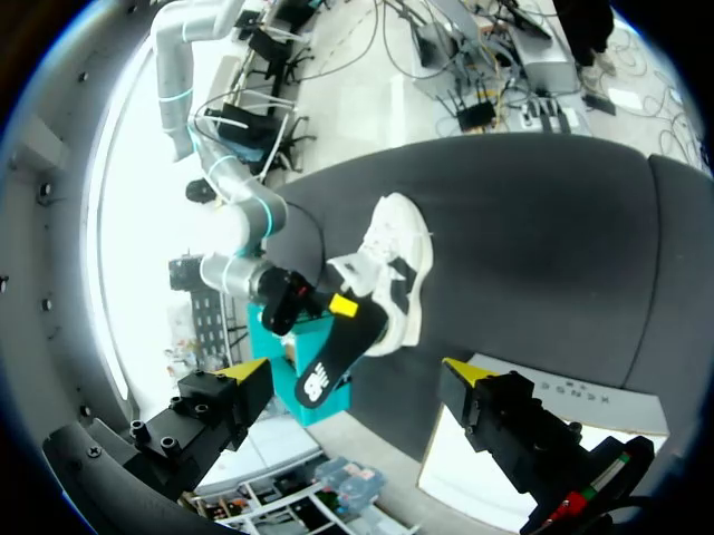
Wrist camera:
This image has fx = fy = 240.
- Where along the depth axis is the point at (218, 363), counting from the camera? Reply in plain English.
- Estimated at 2.75 meters.
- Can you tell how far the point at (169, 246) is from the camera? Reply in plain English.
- It's 2.27 meters away.
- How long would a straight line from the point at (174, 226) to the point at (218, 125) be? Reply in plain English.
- About 1.59 meters, straight-line.
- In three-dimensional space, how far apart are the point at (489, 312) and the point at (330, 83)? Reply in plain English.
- Close to 2.49 meters.
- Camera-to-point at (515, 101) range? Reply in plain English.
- About 0.64 meters.
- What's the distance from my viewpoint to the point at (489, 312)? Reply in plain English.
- I'd estimate 0.32 meters.
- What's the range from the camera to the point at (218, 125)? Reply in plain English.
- 1.42 meters or so.
